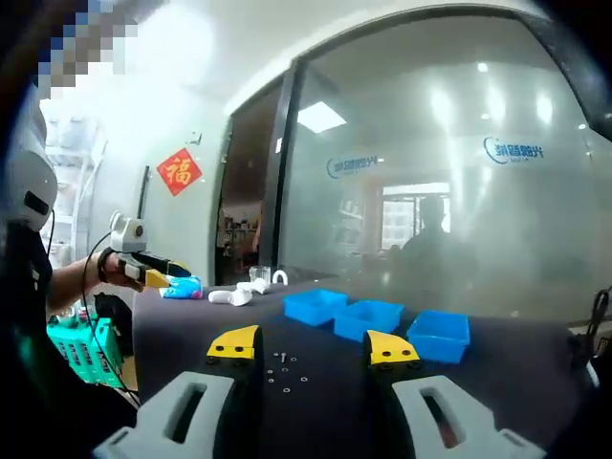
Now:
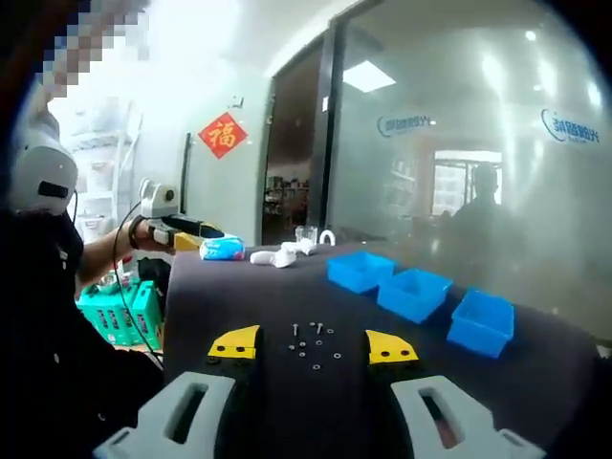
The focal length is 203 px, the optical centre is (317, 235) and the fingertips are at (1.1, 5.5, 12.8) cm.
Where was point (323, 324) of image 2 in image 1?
[286, 354]
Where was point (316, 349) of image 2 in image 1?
[283, 375]
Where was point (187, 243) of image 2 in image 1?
[159, 280]
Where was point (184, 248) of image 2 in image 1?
[154, 284]
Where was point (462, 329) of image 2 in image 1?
[418, 344]
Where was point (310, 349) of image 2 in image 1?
[277, 375]
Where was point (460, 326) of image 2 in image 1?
[416, 341]
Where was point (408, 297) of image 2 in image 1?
[364, 324]
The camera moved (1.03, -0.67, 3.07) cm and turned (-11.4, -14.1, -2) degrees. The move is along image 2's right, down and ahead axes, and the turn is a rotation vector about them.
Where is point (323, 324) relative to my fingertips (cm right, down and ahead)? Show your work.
Match in image 1: (286, 354)
Lens distortion: too large to triangulate
Depth ≈ 31.7 cm
Right of the camera ≈ 1.0 cm
Down from the camera ≈ 15.0 cm
From the fingertips = (right, down, depth) − fingertips = (1.0, 15.0, 31.7) − (1.1, 5.5, 12.8) = (-0.1, 9.5, 18.9) cm
Between the fingers? no
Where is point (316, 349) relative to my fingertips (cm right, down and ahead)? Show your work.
Match in image 1: (283, 375)
Lens distortion: too large to triangulate
Depth ≈ 25.3 cm
Right of the camera ≈ -0.2 cm
Down from the camera ≈ 16.0 cm
From the fingertips = (right, down, depth) − fingertips = (-0.2, 16.0, 25.3) − (1.1, 5.5, 12.8) = (-1.3, 10.5, 12.5) cm
Between the fingers? no
